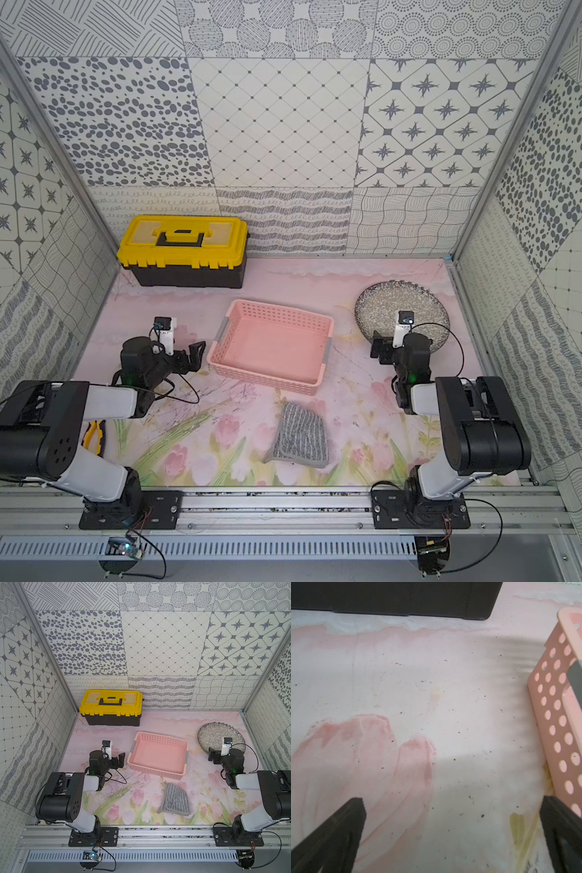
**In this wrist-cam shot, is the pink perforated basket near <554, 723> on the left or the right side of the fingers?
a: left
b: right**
b

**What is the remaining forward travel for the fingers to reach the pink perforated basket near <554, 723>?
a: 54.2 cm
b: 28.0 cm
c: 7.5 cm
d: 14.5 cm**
c

